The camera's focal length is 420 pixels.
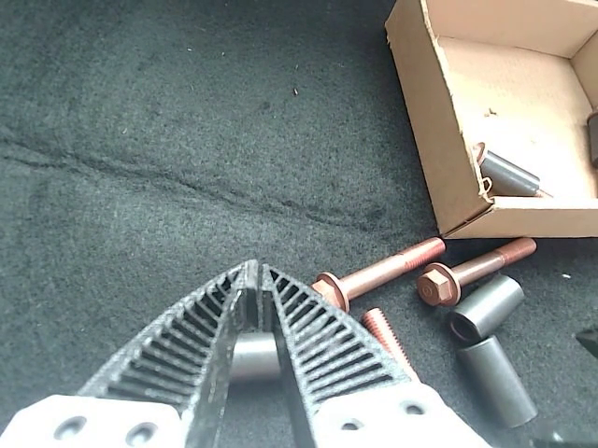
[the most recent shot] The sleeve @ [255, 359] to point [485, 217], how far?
Roughly 11.2 centimetres.
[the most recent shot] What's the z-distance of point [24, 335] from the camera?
Roughly 14.0 centimetres.
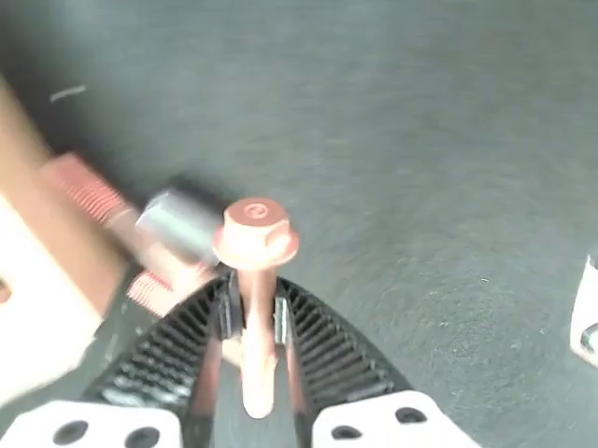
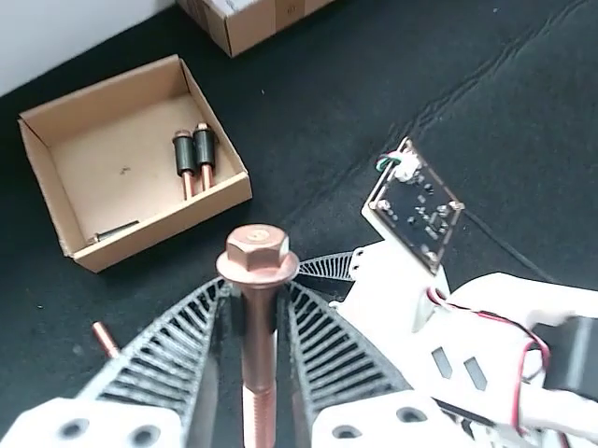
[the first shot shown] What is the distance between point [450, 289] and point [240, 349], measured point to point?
Roughly 9.0 centimetres.
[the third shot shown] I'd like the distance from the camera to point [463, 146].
Roughly 42.2 centimetres.
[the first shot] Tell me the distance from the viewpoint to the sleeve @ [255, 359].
Roughly 13.9 centimetres.
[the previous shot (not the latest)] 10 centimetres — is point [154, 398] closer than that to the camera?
Yes.
